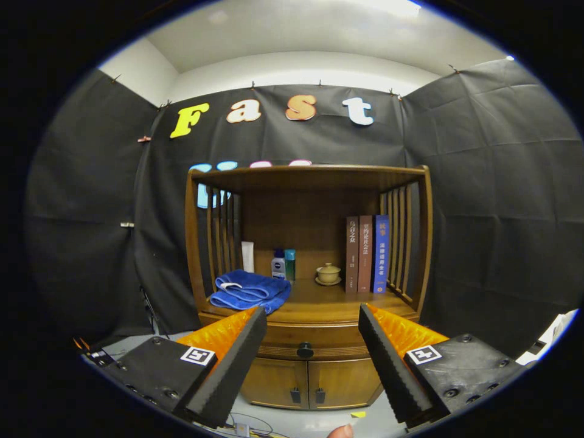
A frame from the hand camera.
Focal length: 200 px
[request] Need the farther of the round dark knob located at <305, 350> and the brown wooden cabinet located at <309, 292> from the camera. Reply in plain English.
[reply] The more distant is the brown wooden cabinet.
[request] Need the farther of the point at <182, 218> and the point at <444, 160> from the camera. Reply in plain English.
[reply] The more distant is the point at <182, 218>.
[request] Need the farther of the point at <229, 253> and the point at <288, 79> from the camera. Reply in plain English.
[reply] The more distant is the point at <288, 79>.
